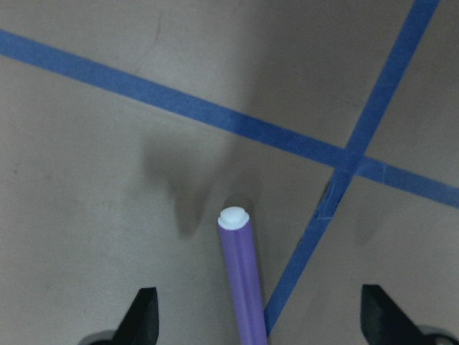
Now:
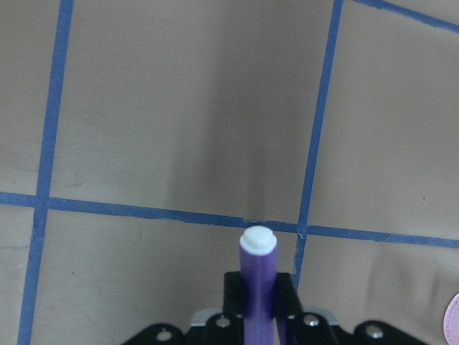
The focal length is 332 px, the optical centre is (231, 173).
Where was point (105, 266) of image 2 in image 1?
[398, 273]
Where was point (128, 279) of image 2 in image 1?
[419, 296]
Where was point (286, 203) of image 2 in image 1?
out of view
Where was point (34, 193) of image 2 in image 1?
[343, 145]
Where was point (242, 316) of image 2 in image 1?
on the gripper
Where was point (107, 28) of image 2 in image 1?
out of view
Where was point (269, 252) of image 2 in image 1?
moved
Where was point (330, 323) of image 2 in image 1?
on the gripper
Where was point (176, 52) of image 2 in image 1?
out of view
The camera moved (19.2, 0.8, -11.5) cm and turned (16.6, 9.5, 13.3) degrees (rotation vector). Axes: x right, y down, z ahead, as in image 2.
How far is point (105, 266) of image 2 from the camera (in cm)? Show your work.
Match in image 1: (398, 273)
Lens distortion: small
With the camera's turn undone = (398, 273) rotated by (-16.6, -9.5, -13.3) degrees = (379, 338)
Disparity in x = 379 - 105 = 274 px
Pixels from centre = 379 - 231 = 148 px
Depth = (focal length * move right - pixels from centre * move ahead) / disparity = (332 * 19.2 - 148 * (-11.5)) / 274 = (6374.4 - (-1702)) / 274 = 8076.4 / 274 = 29.5 cm
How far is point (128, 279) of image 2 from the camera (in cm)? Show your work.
Match in image 1: (419, 296)
Lens distortion: small
With the camera's turn undone = (419, 296) rotated by (-16.6, -9.5, -13.3) degrees = (407, 357)
Disparity in x = 407 - 128 = 279 px
Pixels from centre = 407 - 231 = 176 px
Depth = (focal length * move right - pixels from centre * move ahead) / disparity = (332 * 19.2 - 176 * (-11.5)) / 279 = (6374.4 - (-2024)) / 279 = 8398.4 / 279 = 30.1 cm
